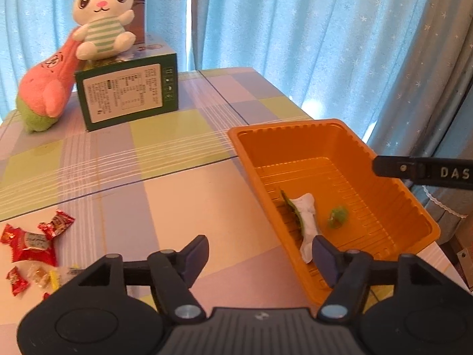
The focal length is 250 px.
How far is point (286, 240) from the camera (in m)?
0.243
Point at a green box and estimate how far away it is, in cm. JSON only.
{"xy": [129, 93], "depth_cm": 41.5}
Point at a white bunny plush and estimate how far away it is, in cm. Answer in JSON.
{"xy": [102, 17], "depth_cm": 31.5}
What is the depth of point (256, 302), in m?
0.254
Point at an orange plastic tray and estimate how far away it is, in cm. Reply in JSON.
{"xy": [357, 174], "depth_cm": 39.6}
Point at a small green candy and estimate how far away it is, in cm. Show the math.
Pixel: (338, 217)
Endpoints: (338, 206), (338, 228)
Size in pixels = 228 − 206 = 22 px
Actual size ≈ 3.1 cm
Distance from the camera = focal length × actual size / size in pixels = 250 × 3.1 / 22 = 35.2 cm
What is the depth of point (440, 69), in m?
0.835
